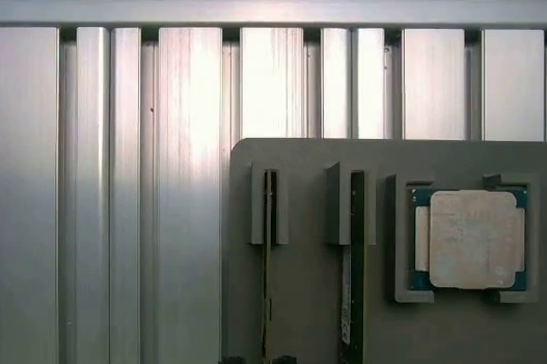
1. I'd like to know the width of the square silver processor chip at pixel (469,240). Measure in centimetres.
4.3 centimetres
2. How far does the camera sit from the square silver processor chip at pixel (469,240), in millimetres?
178 millimetres
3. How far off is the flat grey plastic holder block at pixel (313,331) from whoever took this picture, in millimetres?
191 millimetres
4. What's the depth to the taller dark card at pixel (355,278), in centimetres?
17.1 centimetres
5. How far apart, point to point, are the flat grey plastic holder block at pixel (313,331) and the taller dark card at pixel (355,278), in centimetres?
3.6 centimetres
